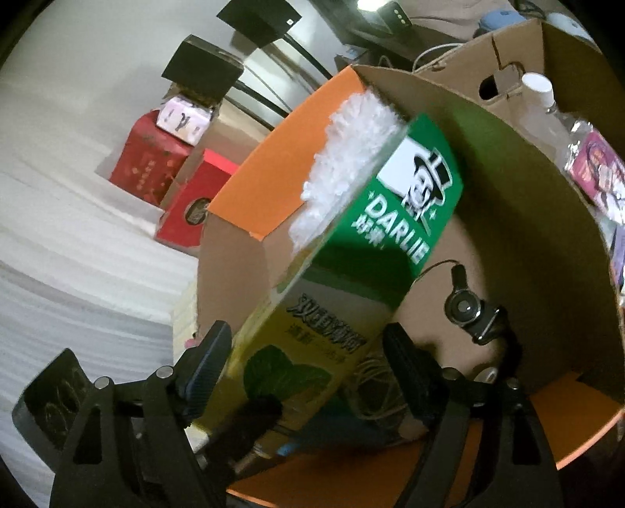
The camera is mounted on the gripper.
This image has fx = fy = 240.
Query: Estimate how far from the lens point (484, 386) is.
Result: 6 centimeters
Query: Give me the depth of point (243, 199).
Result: 27 centimeters
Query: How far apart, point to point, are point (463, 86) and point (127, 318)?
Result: 76 centimeters
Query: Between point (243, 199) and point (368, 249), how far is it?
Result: 21 centimeters
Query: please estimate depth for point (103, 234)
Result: 47 centimeters
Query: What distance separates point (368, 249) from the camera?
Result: 10 centimeters
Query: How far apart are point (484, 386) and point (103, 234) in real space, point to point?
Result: 74 centimeters
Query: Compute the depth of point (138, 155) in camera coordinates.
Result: 53 centimeters
